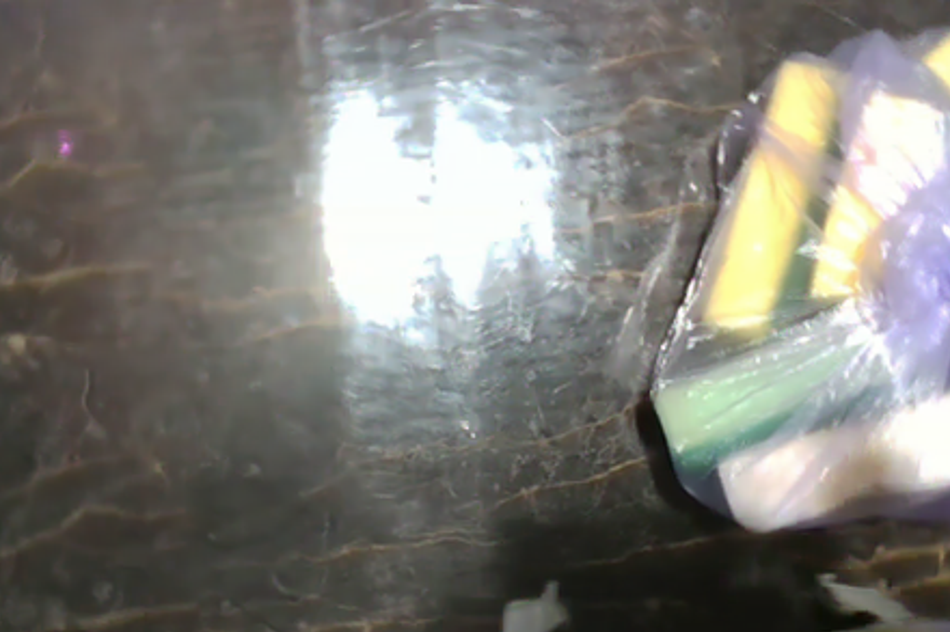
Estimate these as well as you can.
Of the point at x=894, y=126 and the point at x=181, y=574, the point at x=894, y=126 is higher.
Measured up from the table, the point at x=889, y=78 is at 9.7 cm.
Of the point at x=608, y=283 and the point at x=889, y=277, the point at x=889, y=277 is higher.
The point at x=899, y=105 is 10.2 cm above the table.
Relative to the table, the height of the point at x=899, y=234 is 11.9 cm.
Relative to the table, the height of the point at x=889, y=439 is 10.9 cm.
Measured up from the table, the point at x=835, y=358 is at 10.5 cm.
